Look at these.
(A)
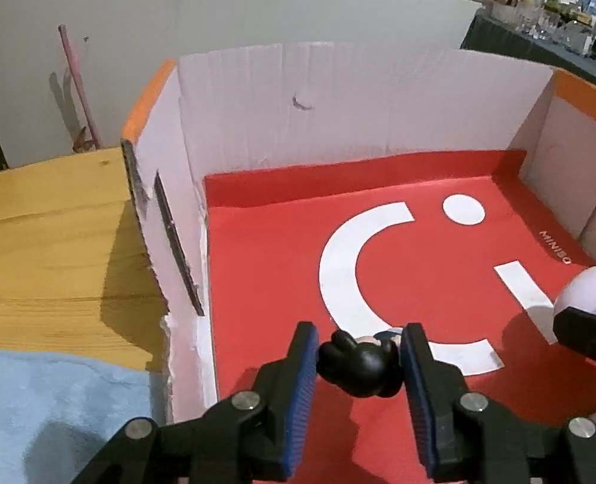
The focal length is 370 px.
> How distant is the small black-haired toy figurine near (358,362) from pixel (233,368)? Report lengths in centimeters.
~7.5 centimeters
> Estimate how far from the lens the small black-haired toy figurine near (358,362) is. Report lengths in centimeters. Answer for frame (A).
Roughly 11.0 centimeters.
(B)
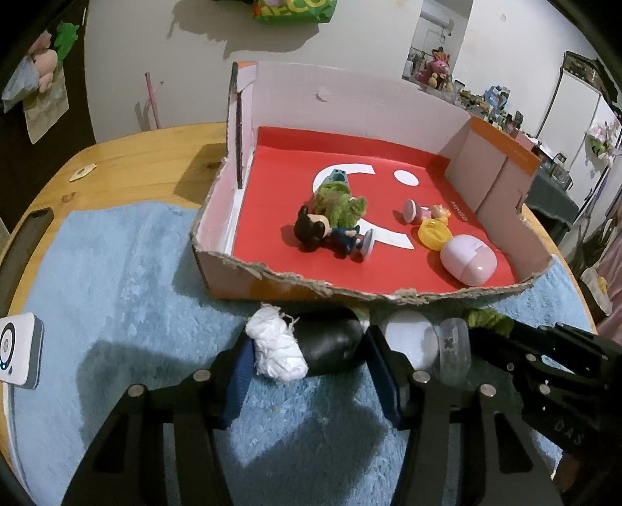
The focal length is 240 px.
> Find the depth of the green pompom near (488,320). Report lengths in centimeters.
Roughly 13.2 centimeters from the viewpoint.
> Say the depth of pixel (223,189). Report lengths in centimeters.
It's 14.0 centimeters away.
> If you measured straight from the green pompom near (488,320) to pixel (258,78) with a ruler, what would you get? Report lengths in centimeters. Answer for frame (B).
About 29.9 centimeters, straight-line.
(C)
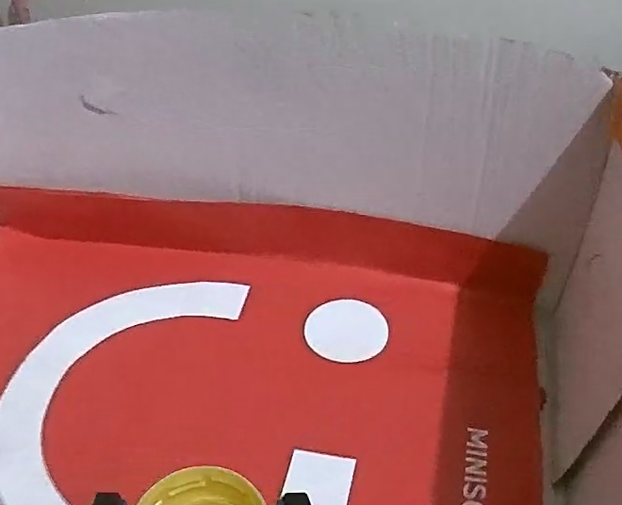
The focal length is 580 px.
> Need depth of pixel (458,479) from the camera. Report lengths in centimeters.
It's about 16.7 centimeters away.
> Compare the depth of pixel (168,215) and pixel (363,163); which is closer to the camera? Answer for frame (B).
Pixel (168,215) is closer.
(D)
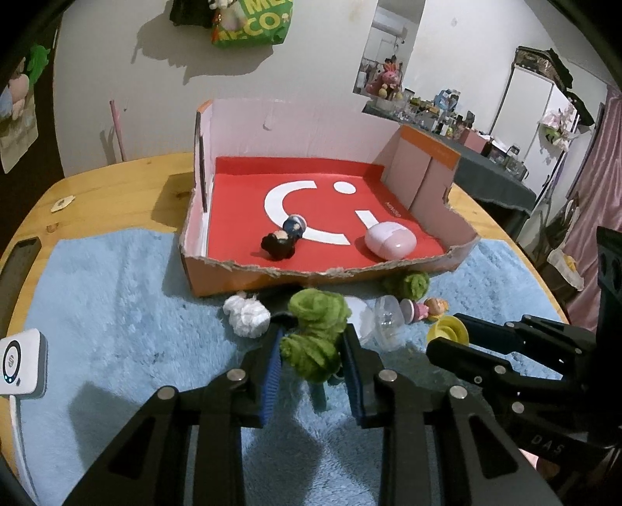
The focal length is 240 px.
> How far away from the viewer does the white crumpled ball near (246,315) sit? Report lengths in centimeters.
It's about 14.2 centimeters away.
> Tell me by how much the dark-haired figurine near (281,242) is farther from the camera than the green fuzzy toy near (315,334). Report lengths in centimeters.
By about 8.1 centimeters.
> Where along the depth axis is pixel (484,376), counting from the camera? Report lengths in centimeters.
Pixel (484,376) sits about 9.4 centimeters away.
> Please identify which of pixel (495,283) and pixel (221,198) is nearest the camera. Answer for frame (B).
The nearer one is pixel (221,198).
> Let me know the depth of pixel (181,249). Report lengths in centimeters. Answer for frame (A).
The camera is 15.9 centimeters from pixel (181,249).
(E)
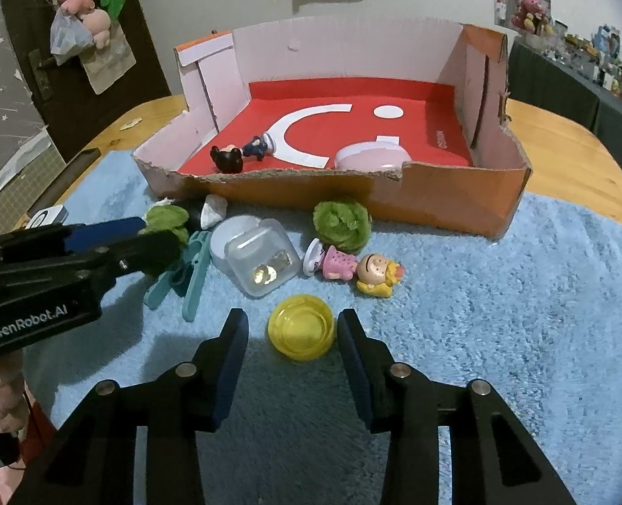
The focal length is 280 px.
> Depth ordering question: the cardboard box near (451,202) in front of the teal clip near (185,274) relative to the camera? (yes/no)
Yes
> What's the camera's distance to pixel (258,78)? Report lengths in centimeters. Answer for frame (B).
18.7 centimeters from the camera.
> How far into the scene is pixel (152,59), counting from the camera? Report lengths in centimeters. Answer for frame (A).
Maybe 105.8 centimeters.
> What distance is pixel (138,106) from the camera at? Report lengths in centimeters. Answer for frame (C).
Somewhere near 21.5 centimeters.
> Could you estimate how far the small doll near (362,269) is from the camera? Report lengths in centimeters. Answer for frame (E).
Somewhere near 13.7 centimeters.
